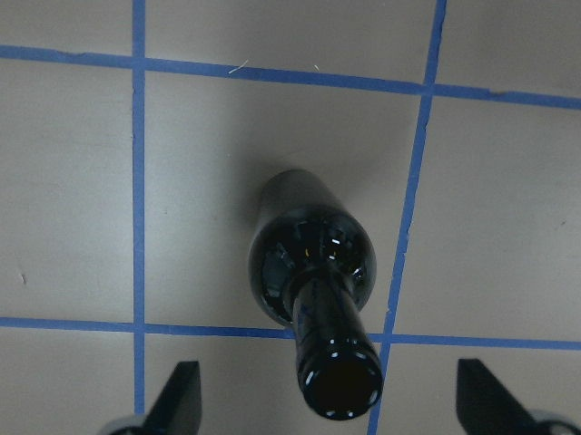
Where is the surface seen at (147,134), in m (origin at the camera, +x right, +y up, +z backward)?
(-0.124, 0.069, -0.353)

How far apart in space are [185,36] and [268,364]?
1.018 feet

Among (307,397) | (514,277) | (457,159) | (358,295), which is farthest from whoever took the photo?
(514,277)

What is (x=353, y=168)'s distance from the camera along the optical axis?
37.2 centimetres

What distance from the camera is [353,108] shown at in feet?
1.17

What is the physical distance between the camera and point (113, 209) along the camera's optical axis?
1.209 feet

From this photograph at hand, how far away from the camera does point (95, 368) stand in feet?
1.34

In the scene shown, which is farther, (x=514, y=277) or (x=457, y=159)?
(x=514, y=277)

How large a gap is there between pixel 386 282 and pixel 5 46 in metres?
0.38

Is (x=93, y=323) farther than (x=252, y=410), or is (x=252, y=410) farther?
(x=252, y=410)

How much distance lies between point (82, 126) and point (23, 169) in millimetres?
64

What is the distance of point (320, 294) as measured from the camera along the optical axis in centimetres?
17.9

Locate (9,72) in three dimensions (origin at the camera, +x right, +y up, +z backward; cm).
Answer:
(-22.8, 11.6, -33.4)

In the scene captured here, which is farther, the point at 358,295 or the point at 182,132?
the point at 182,132

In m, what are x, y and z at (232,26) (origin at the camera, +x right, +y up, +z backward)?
(-0.049, 0.152, -0.335)

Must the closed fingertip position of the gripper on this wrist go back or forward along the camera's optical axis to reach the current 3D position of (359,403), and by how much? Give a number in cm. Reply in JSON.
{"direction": "back", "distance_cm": 2.1}

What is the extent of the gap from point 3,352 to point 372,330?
0.36 metres

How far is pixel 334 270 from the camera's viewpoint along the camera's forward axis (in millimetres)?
203

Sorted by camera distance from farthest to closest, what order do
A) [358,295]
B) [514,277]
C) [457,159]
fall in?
1. [514,277]
2. [457,159]
3. [358,295]

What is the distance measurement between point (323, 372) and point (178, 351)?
0.31m

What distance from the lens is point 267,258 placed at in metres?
0.22

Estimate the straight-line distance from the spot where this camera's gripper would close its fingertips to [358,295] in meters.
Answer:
0.07

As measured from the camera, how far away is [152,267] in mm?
385

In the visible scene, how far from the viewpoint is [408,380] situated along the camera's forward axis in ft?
1.43

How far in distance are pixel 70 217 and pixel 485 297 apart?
396 millimetres

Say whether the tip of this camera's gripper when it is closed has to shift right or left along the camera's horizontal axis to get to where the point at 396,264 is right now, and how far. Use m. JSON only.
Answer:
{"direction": "right", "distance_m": 0.085}

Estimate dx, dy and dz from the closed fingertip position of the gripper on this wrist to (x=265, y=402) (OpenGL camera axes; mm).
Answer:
(-42, -133, -271)
